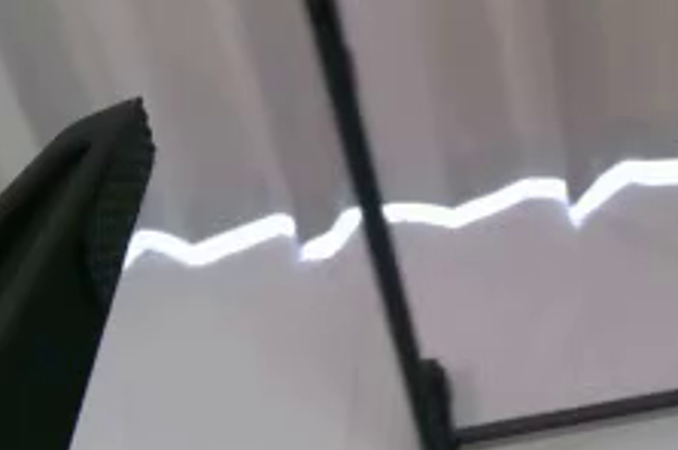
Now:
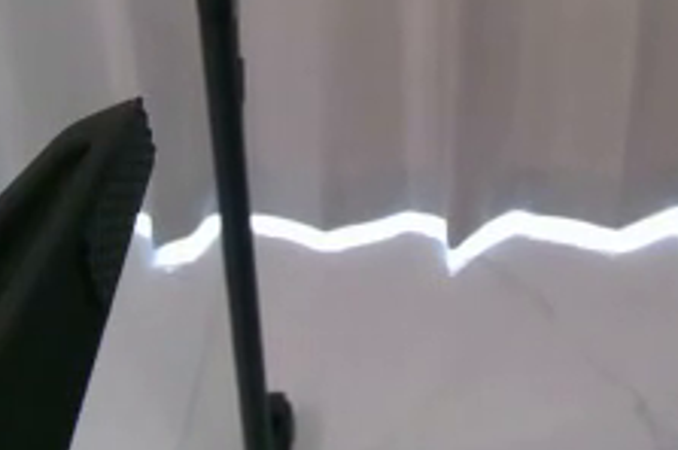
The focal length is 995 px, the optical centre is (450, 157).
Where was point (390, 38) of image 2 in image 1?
[482, 20]
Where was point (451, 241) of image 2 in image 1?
[571, 198]
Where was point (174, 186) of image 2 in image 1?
[310, 188]
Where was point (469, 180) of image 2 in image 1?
[578, 140]
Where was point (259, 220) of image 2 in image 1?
[393, 208]
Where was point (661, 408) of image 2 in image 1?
out of view
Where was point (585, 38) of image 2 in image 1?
out of view
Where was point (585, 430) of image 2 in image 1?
out of view
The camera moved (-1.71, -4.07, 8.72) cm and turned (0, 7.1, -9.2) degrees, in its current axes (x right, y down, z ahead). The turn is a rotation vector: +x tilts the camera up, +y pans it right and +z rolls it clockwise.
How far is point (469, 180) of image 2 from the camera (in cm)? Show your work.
Match in image 1: (578, 140)
Lens distortion: small
With the camera's turn undone = (578, 140) rotated by (0, -7.1, 9.2) degrees = (456, 151)
Disparity in y = 151 − 180 = -29 px
Pixels from centre = 151 − 157 = -6 px
Depth = (focal length × move down − pixels from centre × move ahead) ÷ disparity = (995 × (-4.07) − (-6) × 8.72) ÷ (-29) = (-4049.65 − (-52.32)) ÷ (-29) = -3997.33 ÷ (-29) = 137.8 cm
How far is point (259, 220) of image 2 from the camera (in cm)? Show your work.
Match in image 1: (393, 208)
Lens distortion: small
With the camera's turn undone = (393, 208) rotated by (0, -7.1, 9.2) degrees = (261, 189)
Disparity in y = 189 − 220 = -31 px
Pixels from centre = 189 − 157 = 32 px
Depth = (focal length × move down − pixels from centre × move ahead) ÷ disparity = (995 × (-4.07) − 32 × 8.72) ÷ (-31) = (-4049.65 − 279.04) ÷ (-31) = -4328.69 ÷ (-31) = 139.6 cm
